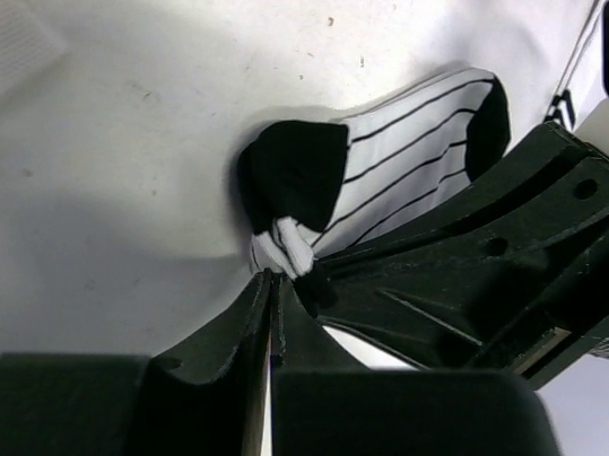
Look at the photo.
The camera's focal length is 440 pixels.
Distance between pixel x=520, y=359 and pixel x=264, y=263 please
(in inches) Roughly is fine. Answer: 4 in
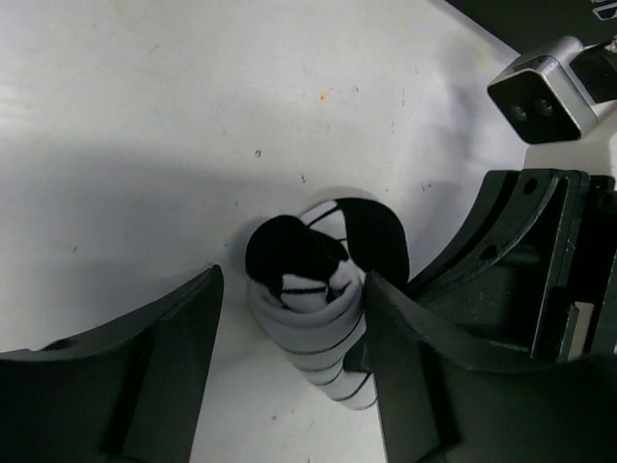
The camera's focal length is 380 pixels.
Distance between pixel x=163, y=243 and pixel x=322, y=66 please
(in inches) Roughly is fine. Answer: 4 in
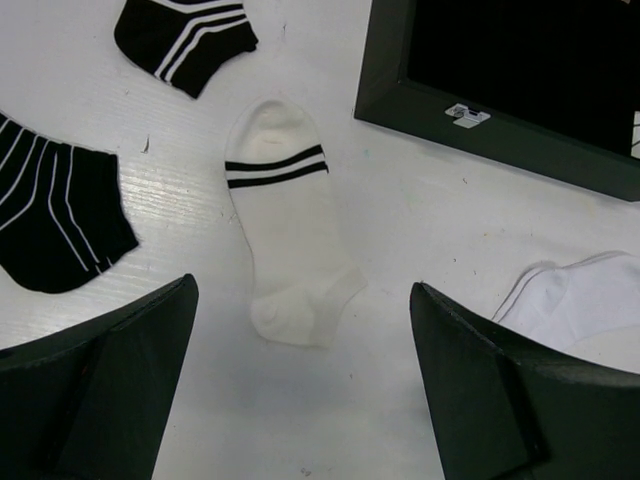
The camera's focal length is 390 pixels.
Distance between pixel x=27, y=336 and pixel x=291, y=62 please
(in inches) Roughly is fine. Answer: 11 in
